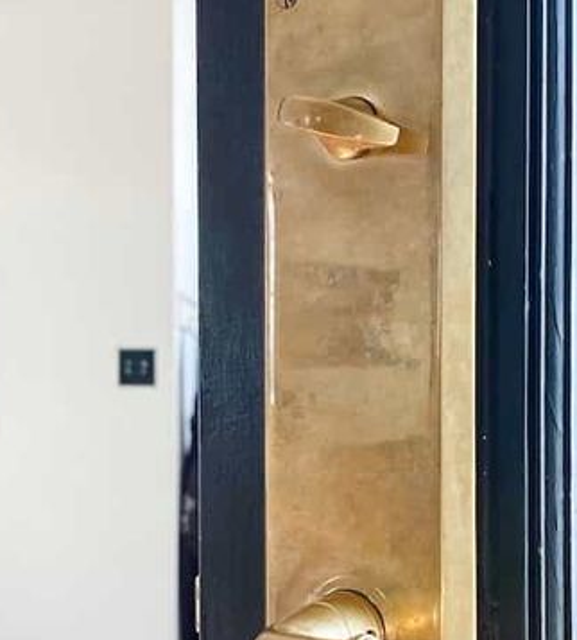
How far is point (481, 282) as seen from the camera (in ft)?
1.88

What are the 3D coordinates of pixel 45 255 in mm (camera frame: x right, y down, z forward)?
(-732, -194, 5037)

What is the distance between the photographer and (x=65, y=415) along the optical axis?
5.03m

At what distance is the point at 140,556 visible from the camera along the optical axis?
502 centimetres

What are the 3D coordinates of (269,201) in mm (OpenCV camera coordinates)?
(-7, -43, 615)

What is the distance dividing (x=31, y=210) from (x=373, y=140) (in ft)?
15.0

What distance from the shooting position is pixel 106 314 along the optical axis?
5026 millimetres

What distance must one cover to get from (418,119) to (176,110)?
4.53m

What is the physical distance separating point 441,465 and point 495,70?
0.14 m

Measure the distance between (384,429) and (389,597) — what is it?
0.06 metres

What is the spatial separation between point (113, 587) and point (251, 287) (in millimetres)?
4490

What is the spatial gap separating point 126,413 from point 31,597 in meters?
0.63

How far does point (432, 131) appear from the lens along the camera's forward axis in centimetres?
57

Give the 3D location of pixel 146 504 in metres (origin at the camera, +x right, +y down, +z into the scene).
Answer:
(-0.43, 0.55, 5.01)

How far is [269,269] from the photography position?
2.02 feet

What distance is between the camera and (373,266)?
0.59 m

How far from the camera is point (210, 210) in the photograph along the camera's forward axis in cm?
65

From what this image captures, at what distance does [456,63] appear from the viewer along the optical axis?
1.88 ft
